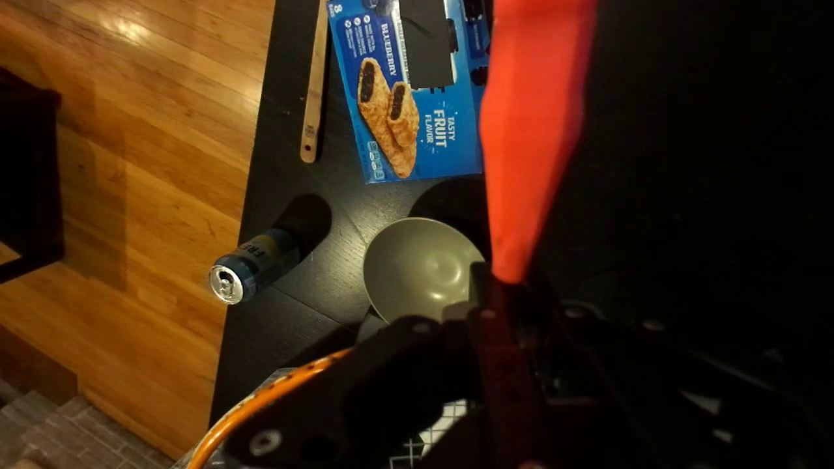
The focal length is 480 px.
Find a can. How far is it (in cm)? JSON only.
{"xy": [264, 258], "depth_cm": 62.5}
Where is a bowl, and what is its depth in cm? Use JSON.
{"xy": [421, 255], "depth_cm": 59.8}
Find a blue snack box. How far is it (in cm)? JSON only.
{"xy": [412, 43], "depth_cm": 48.2}
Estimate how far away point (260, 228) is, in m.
0.712
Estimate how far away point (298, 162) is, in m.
0.640
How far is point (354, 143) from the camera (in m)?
0.599
